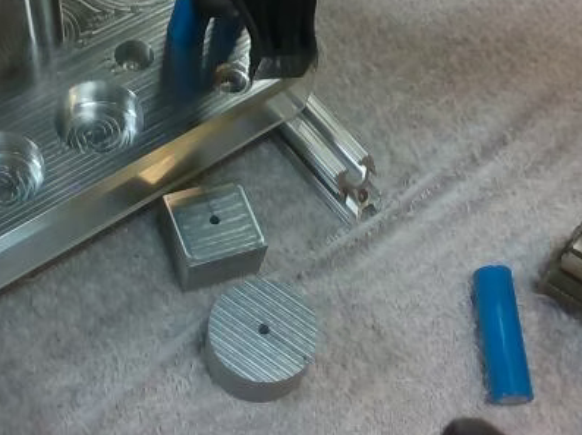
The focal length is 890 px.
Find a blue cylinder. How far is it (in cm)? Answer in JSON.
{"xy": [496, 302], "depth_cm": 42.4}
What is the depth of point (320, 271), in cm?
44.1
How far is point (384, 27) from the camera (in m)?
0.52
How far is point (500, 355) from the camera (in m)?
0.41
